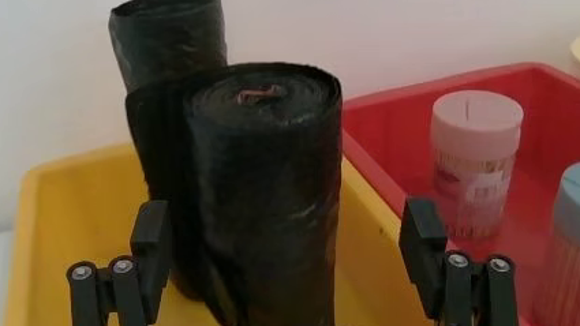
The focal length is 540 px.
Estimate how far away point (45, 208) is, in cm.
31.7
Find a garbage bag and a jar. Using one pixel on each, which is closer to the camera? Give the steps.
Garbage bag: at (238, 142), depth ≈ 14.0 cm
Jar: at (475, 123), depth ≈ 30.2 cm
Comparison: 14.0 < 30.2
Answer: garbage bag
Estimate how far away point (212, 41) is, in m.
0.23
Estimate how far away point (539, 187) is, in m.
0.39
